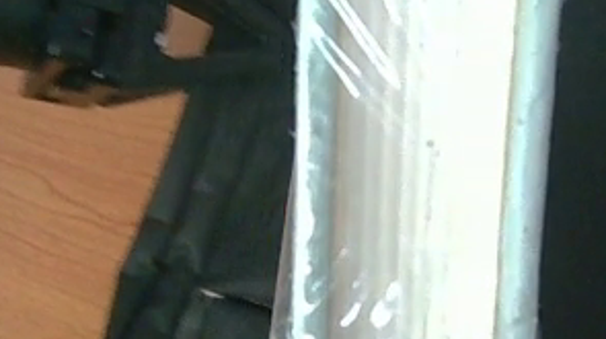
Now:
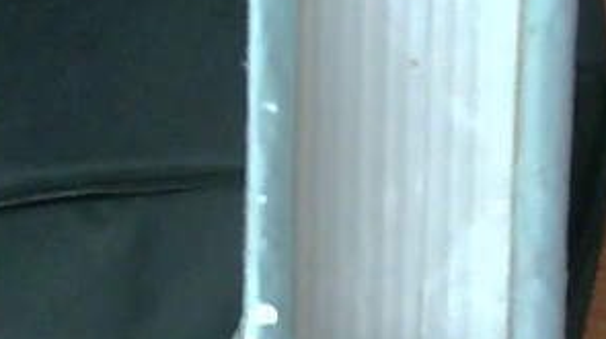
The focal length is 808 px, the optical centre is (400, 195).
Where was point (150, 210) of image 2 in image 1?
hidden
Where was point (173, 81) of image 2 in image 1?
hidden
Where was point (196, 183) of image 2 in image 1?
hidden
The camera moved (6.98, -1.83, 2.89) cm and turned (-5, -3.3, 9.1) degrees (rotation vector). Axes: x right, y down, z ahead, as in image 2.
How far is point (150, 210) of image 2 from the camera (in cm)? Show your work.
In image 1: hidden, so can't triangulate
Estimated depth ~ 28.4 cm
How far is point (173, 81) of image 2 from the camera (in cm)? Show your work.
In image 1: hidden, so can't triangulate
Estimated depth ~ 29.0 cm
